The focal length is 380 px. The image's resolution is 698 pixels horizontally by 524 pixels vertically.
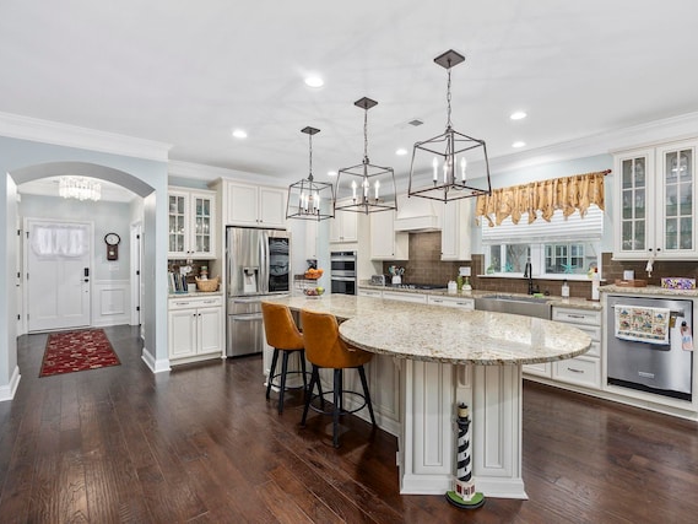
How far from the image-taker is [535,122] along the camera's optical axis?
3521 millimetres

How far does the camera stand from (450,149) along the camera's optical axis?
2.10 m

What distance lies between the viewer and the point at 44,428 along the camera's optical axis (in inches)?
120

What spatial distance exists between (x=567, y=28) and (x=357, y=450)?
289cm

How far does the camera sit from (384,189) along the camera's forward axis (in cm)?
638

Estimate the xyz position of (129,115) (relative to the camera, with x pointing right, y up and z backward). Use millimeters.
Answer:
(-1979, 1321, -3533)

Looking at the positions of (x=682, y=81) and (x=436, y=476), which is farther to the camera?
(x=682, y=81)

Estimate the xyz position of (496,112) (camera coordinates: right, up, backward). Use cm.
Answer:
(130, 132, -331)

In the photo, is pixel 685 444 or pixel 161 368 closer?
pixel 685 444

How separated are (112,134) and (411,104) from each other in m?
3.09

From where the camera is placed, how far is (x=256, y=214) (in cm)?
546

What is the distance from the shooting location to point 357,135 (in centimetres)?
399

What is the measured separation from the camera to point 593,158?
3.98 m

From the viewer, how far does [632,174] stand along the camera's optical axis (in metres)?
3.47

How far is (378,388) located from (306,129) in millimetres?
2523

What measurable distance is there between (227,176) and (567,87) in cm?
440

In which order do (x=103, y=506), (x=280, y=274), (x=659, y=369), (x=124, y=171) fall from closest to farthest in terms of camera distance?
(x=103, y=506)
(x=659, y=369)
(x=124, y=171)
(x=280, y=274)

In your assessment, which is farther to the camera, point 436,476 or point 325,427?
point 325,427

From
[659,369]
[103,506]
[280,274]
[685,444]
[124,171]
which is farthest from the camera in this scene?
[280,274]

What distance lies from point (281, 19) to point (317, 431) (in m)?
2.73

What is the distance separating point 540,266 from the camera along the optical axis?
14.8 feet

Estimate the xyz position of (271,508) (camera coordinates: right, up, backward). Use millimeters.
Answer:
(-403, -1295, -2021)

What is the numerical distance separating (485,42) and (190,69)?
1.94 meters
